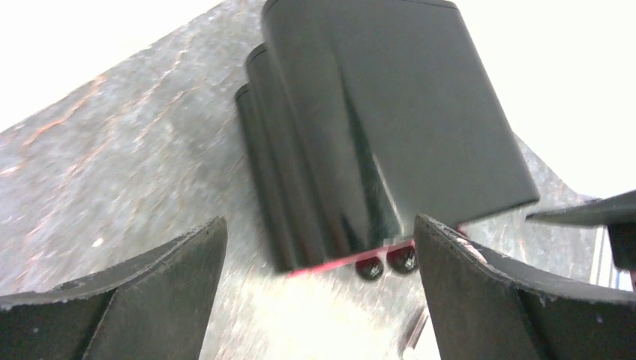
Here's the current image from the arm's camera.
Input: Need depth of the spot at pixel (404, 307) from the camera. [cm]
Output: Roughly 38.1 cm from the viewpoint.
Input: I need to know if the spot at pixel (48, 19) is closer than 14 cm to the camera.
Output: Nope
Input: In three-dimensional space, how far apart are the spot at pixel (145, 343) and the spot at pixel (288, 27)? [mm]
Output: roughly 196 mm
